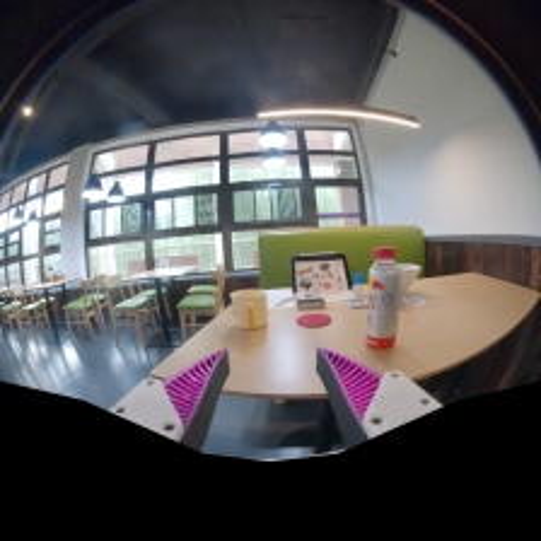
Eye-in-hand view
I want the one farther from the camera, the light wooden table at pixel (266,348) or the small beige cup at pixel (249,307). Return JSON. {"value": "small beige cup"}
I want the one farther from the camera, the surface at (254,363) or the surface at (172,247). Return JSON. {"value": "surface at (172,247)"}
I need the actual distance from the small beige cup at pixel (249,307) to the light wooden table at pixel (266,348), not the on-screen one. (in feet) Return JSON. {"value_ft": 0.4}
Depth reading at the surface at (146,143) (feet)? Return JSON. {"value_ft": 8.5}
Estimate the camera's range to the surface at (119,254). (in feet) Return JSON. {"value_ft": 9.1}
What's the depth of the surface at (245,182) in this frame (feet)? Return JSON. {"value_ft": 9.6}
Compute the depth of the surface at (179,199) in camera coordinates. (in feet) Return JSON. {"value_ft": 9.4}
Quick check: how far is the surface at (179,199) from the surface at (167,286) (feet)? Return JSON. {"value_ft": 4.3}
